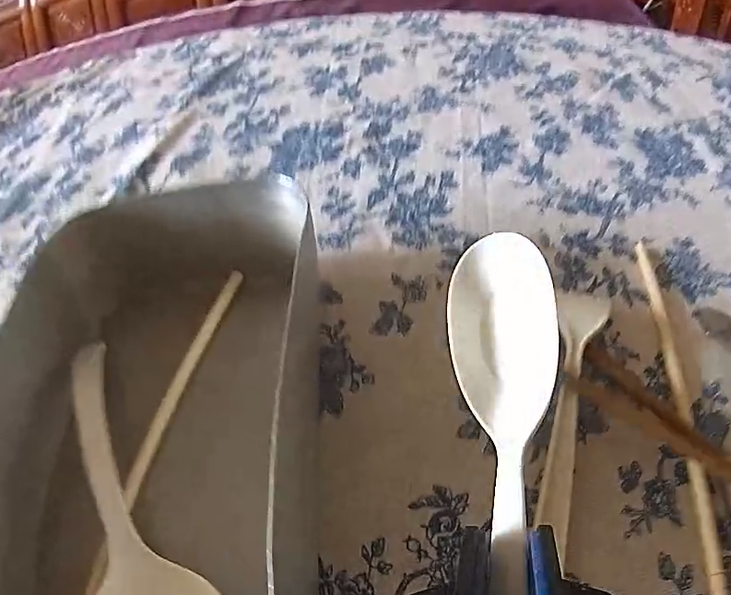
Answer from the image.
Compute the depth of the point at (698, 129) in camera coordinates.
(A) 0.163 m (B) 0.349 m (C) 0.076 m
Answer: B
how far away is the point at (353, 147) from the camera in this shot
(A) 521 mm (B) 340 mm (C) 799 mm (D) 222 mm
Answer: B
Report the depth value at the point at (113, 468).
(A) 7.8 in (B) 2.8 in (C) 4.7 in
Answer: A
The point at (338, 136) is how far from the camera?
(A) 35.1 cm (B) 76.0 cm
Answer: A
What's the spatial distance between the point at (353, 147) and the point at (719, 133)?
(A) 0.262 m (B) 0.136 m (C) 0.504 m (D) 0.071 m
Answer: A
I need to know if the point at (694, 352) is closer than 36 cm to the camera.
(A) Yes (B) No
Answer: A
